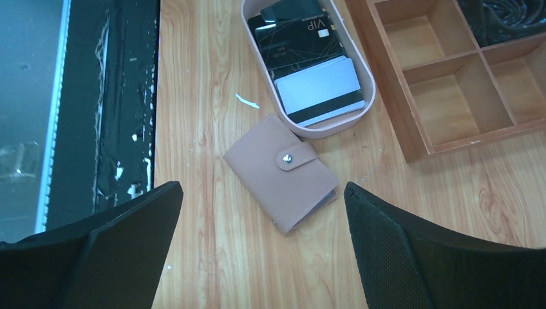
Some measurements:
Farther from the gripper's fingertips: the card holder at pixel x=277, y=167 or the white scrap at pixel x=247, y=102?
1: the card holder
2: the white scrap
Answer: 2
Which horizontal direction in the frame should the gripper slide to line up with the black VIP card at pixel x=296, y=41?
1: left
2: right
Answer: 2
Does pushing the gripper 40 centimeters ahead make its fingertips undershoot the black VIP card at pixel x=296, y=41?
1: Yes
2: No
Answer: 2
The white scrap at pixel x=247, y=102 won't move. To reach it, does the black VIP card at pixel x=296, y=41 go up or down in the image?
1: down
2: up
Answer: 1
